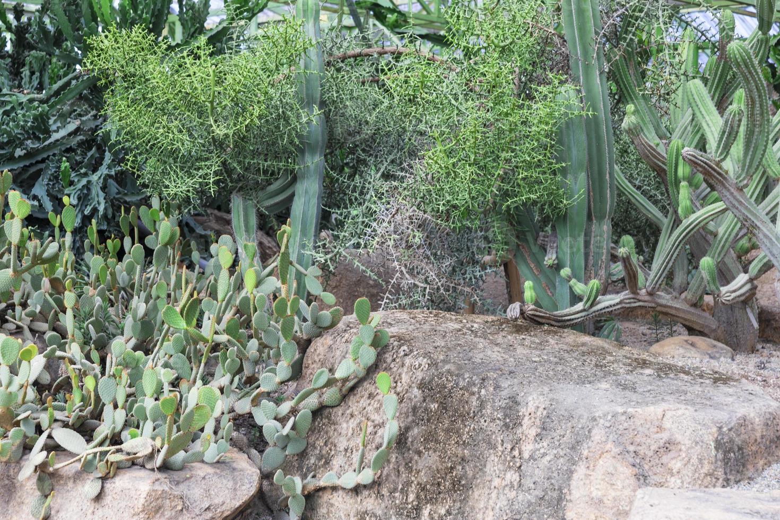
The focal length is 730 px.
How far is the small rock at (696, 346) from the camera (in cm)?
185.0
